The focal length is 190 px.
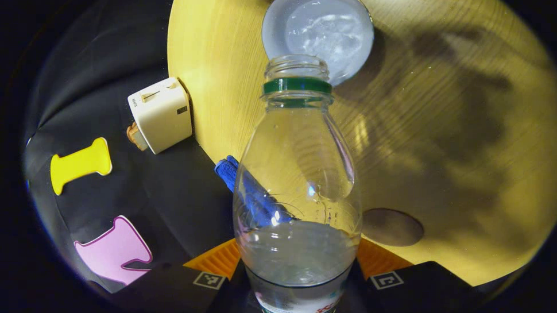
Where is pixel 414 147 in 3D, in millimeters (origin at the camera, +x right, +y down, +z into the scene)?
(117, -7, 128)

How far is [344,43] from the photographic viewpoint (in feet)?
0.305

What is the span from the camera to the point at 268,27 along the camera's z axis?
0.112 metres

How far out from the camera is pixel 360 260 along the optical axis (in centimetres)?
8.4

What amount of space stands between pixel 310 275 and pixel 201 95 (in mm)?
411

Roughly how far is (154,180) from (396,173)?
52.2cm

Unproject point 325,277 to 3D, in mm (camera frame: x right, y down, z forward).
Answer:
(22, 71, 73)

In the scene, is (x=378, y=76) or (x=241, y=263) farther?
(x=378, y=76)

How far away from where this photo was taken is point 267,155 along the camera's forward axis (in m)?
0.079

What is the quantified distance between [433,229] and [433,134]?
0.141 m

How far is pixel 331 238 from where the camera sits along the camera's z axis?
0.076 metres

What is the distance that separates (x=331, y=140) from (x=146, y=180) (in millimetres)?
509

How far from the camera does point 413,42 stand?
79 millimetres

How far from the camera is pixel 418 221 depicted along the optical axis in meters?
0.157

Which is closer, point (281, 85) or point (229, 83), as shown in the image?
point (281, 85)

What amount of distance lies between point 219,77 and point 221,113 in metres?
0.084

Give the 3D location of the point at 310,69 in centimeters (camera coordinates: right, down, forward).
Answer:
(1.5, -5.0, 8.2)

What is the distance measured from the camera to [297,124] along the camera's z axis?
3.09 inches

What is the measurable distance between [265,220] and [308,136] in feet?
0.153

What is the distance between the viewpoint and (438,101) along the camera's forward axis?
0.302 feet

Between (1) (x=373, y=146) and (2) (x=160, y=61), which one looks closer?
(1) (x=373, y=146)

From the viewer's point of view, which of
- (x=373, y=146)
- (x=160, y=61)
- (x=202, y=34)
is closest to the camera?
(x=373, y=146)

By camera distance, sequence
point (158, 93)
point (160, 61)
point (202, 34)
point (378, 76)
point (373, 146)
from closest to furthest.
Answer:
point (378, 76), point (373, 146), point (202, 34), point (158, 93), point (160, 61)
